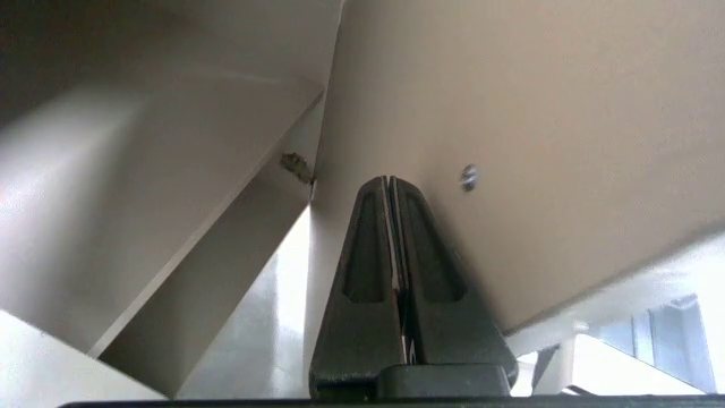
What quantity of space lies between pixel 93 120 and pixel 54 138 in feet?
0.114

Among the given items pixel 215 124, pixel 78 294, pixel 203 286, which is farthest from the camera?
pixel 203 286

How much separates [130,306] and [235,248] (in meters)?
0.297

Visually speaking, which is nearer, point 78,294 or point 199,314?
point 78,294

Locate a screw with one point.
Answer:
(469, 176)

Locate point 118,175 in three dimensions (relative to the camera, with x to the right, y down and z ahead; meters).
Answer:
(-0.212, -0.030, 0.321)

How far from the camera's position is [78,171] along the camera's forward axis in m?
0.313

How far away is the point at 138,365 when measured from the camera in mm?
451

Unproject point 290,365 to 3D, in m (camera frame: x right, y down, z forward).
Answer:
(-0.133, 0.296, 0.700)

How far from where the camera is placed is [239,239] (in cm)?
57.9

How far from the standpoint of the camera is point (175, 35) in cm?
42.2

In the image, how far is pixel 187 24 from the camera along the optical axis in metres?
0.435

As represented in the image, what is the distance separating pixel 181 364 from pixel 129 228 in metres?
0.253

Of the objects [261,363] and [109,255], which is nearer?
[109,255]

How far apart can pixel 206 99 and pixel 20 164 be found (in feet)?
0.548

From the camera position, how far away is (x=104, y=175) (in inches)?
12.50

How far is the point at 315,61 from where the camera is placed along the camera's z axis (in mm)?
431

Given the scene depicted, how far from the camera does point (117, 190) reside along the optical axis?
12.34 inches
